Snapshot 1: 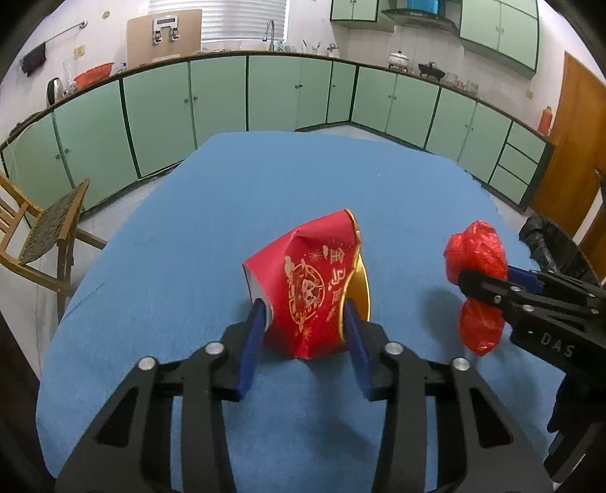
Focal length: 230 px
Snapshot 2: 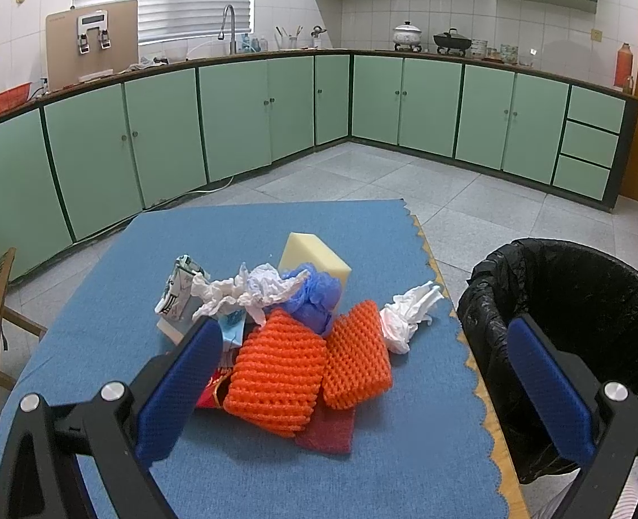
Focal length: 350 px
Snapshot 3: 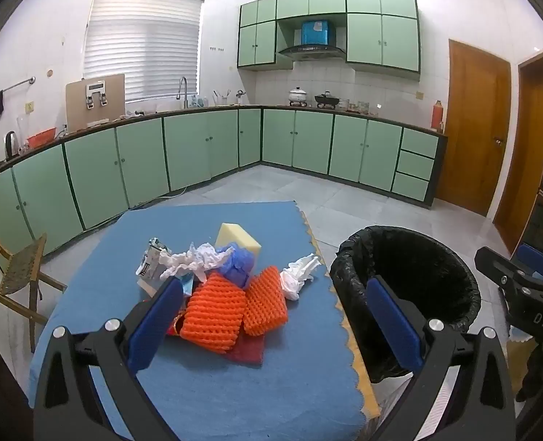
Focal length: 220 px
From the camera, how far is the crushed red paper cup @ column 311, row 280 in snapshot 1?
About 5 inches.
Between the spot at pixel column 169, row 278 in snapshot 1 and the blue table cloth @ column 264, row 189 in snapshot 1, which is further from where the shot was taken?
The blue table cloth @ column 264, row 189 in snapshot 1.
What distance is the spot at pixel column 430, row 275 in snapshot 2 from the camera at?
About 18 inches.
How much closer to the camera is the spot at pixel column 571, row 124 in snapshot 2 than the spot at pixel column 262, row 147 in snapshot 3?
48 inches.
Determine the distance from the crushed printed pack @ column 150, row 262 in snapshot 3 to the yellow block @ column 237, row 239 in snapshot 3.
About 6 inches.
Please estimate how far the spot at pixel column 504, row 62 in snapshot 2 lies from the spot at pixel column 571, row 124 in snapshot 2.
About 24 inches.
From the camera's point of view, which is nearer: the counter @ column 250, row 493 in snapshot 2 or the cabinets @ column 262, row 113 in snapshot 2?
The counter.
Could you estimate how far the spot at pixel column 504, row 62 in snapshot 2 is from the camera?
About 69 inches.
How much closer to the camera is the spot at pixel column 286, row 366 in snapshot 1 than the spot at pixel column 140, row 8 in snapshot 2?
56 inches.
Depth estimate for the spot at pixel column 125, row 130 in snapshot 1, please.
About 36 inches.
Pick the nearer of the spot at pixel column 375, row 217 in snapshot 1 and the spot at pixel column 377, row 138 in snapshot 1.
The spot at pixel column 375, row 217 in snapshot 1.
